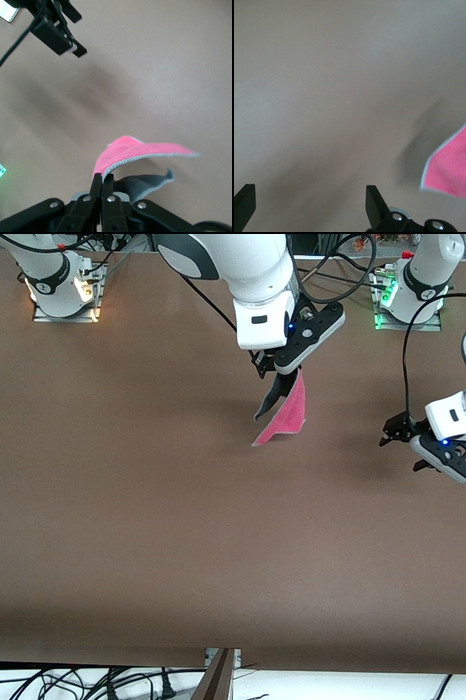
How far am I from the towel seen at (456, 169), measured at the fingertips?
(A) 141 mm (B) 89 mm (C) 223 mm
(C)
